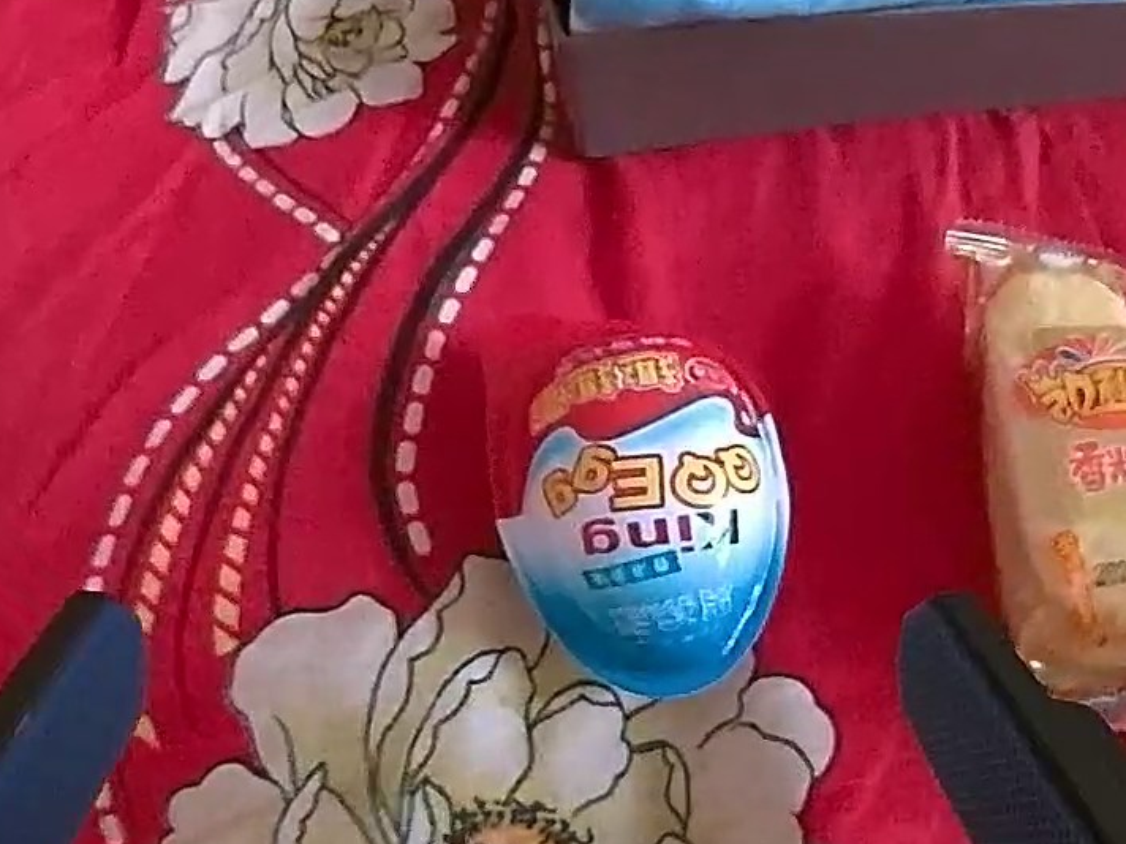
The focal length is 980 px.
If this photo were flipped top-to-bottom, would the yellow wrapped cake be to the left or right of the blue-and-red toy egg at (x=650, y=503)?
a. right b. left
a
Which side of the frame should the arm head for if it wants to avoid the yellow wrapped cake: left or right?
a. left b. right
a
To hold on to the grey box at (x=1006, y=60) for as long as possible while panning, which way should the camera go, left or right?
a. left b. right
b
